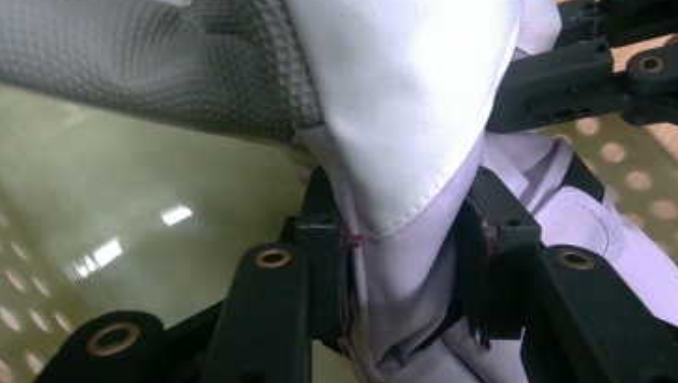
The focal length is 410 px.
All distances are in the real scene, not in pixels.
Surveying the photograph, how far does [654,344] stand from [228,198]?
0.161 metres

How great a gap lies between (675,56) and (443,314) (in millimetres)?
83

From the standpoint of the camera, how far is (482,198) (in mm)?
80

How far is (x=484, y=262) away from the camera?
0.073 metres

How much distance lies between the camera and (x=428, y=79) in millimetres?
69

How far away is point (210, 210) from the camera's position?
7.04 inches

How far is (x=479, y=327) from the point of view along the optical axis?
7.8 centimetres

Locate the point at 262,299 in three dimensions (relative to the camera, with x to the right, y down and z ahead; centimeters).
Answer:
(-1.1, 1.6, 6.2)

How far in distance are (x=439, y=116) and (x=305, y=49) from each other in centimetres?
2.6

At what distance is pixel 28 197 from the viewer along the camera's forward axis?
0.540ft

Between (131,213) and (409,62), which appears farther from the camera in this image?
(131,213)

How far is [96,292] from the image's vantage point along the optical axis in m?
0.158

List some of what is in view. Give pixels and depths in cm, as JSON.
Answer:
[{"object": "glove fabric", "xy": [406, 161], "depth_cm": 7.3}]

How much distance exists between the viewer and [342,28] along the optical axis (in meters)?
0.063

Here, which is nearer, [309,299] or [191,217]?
[309,299]

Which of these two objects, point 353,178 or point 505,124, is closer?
point 353,178

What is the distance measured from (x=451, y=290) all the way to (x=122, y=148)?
0.509 feet

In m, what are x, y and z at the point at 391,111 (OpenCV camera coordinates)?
(0.009, -0.014, 0.069)
